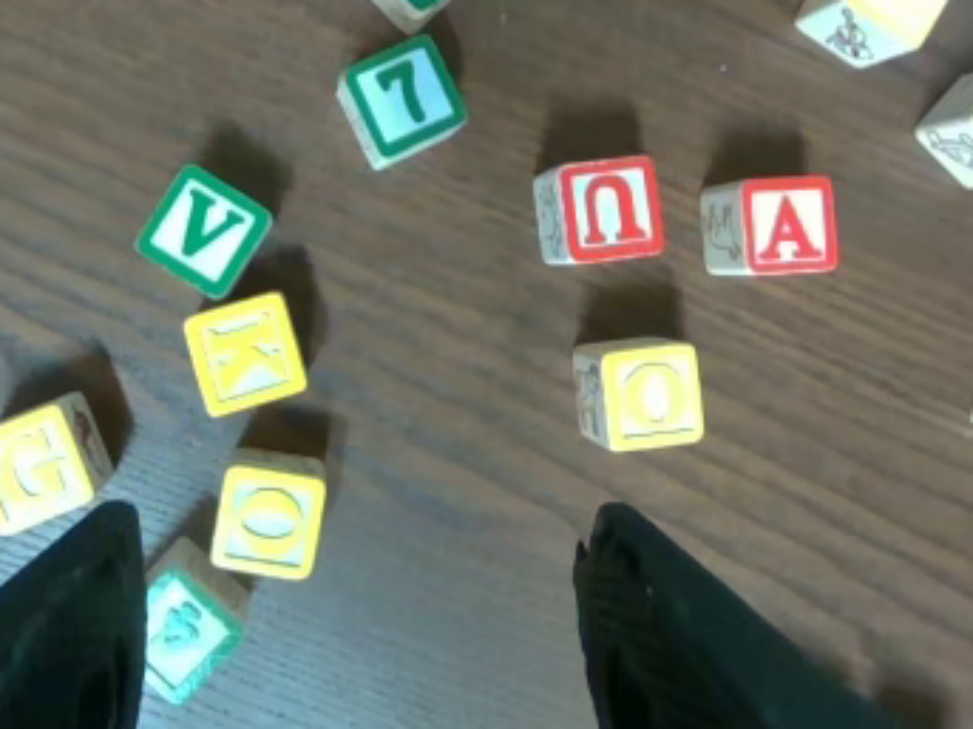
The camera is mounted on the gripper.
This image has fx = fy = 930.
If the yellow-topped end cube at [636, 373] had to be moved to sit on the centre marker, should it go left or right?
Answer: Left
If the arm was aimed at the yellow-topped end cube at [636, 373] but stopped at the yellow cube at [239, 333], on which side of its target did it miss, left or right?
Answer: Left
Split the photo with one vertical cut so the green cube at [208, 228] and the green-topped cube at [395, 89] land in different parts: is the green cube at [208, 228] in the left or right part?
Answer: Left
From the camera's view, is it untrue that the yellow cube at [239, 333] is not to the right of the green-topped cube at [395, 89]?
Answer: No
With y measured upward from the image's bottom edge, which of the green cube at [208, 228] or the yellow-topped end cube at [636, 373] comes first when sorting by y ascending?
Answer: The yellow-topped end cube
